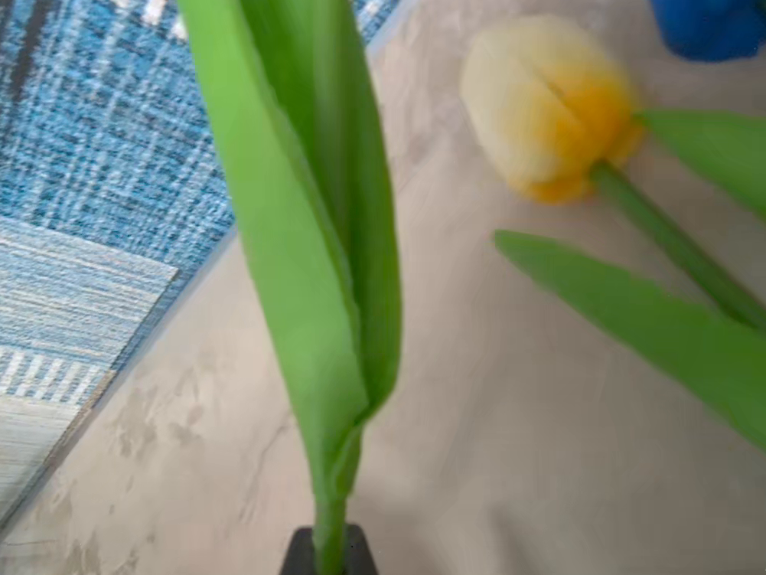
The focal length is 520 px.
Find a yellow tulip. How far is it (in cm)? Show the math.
Location: (542, 86)
Endpoints: (500, 23), (589, 171)
Apparent size = √((589 - 500)² + (171 - 23)²) = 173 px
True size ≈ 3.9 cm
Distance from the camera = focal length × true size / apparent size = 520 × 3.9 / 173 = 11.7 cm
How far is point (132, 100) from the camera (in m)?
0.254
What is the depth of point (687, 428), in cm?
10.3
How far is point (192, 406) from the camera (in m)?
0.274
